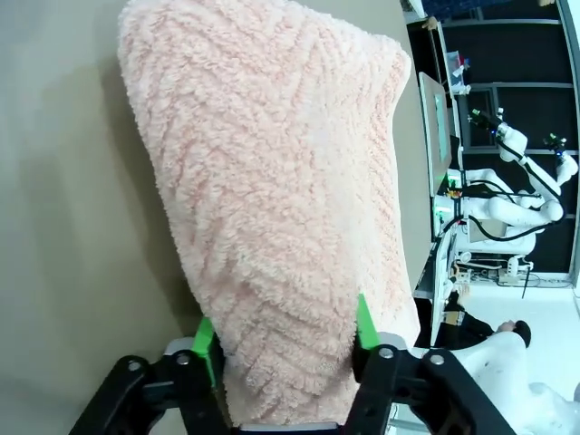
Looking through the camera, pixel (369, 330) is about 5 in away.
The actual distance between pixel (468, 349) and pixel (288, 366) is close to 27 in.
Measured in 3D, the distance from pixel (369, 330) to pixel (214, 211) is 3 in.
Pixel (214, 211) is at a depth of 4 in.
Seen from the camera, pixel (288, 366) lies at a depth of 4 in.
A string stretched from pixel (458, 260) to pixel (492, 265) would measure 81 in.
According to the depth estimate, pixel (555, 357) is 96 in from the camera.
